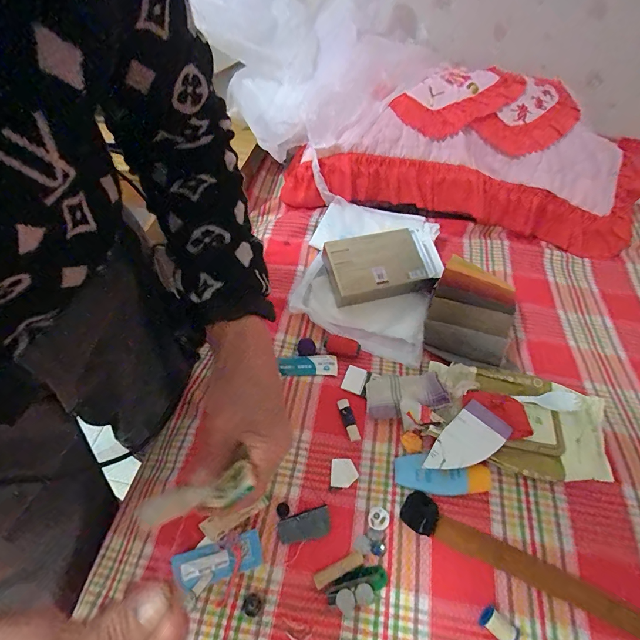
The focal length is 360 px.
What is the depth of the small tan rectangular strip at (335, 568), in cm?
37.7
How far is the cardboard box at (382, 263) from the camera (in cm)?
60.5
